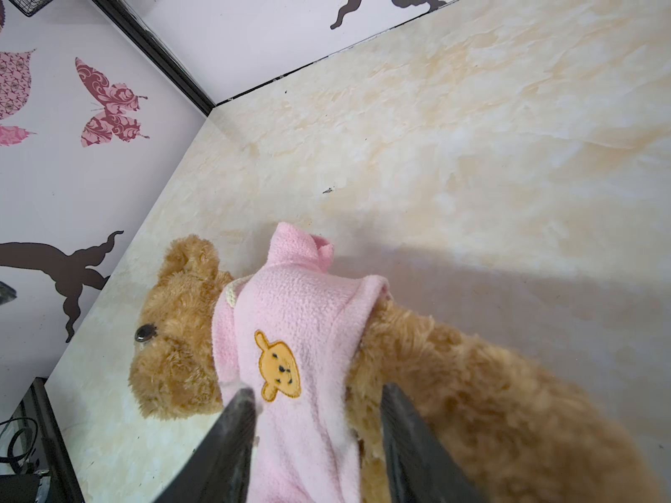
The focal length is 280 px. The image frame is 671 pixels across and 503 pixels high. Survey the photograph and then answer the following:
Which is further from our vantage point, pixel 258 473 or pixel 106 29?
pixel 106 29

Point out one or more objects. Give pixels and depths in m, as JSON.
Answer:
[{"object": "teddy bear", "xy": [178, 348], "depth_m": 0.197}, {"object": "pink shirt", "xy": [295, 313], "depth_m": 0.149}]

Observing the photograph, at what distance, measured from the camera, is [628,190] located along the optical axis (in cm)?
19.6

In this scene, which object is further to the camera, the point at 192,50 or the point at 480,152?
the point at 192,50

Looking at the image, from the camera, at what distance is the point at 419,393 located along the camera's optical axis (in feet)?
0.368

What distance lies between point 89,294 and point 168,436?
20.21 inches

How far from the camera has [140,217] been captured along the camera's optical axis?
0.688 m

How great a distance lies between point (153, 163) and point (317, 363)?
0.777 m

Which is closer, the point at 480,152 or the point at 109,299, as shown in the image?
the point at 480,152

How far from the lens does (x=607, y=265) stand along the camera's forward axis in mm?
185

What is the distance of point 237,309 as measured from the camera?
17.7 centimetres

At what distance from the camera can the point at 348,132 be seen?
1.247 feet

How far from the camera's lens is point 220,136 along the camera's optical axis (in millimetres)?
617

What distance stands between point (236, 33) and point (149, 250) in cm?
46.8

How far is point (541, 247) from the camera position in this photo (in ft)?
0.676

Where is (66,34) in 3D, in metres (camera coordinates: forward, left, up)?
(0.542, 0.576, 0.435)

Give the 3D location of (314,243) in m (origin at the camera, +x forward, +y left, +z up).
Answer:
(0.202, 0.016, 0.006)

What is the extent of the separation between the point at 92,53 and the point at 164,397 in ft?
2.541
